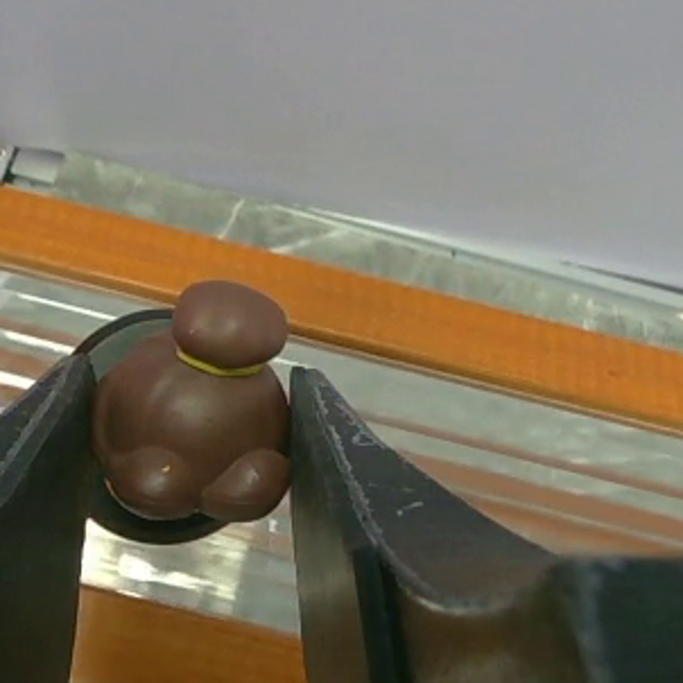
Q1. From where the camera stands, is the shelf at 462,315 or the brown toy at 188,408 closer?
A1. The brown toy.

